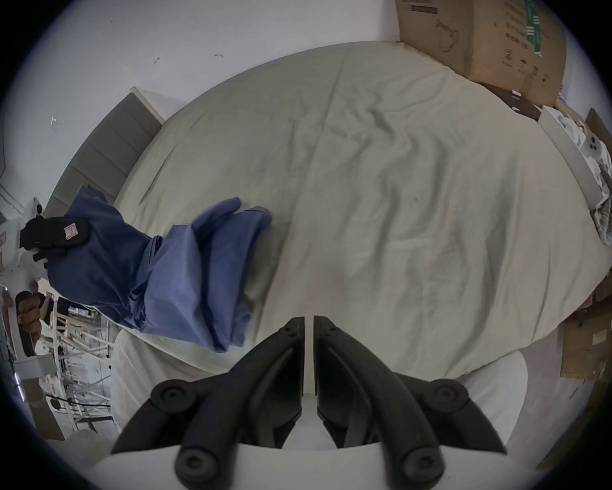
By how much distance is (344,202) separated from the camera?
0.660 feet

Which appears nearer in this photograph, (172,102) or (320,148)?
(320,148)

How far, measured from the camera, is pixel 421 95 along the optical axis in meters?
0.24

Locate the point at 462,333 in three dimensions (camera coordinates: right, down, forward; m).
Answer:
(0.141, 0.081, 0.120)

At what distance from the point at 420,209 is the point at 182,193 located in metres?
0.40

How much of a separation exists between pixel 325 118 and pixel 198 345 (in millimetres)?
392

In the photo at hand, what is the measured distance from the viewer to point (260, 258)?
205 mm

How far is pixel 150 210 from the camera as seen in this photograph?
0.34m

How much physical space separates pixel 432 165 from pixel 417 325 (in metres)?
0.19

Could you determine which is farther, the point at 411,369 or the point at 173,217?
the point at 173,217

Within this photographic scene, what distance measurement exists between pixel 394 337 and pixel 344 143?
245 mm

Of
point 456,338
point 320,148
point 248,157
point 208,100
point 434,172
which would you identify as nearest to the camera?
point 456,338

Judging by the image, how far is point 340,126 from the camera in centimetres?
25.4

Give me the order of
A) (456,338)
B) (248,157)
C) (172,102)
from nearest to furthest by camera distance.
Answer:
(456,338) < (248,157) < (172,102)

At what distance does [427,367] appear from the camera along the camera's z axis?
121mm

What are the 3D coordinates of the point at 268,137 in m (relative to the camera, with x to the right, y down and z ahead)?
(-0.066, -0.190, 0.293)

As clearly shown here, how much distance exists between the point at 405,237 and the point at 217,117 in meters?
0.57

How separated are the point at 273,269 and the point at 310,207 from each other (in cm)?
8.0

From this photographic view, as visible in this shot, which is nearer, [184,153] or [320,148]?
[320,148]

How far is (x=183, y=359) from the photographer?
0.642 feet

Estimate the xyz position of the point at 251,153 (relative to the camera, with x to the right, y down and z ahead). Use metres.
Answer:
(-0.093, -0.156, 0.288)

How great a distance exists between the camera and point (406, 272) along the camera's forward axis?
6.17 inches

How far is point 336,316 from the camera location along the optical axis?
0.16 m
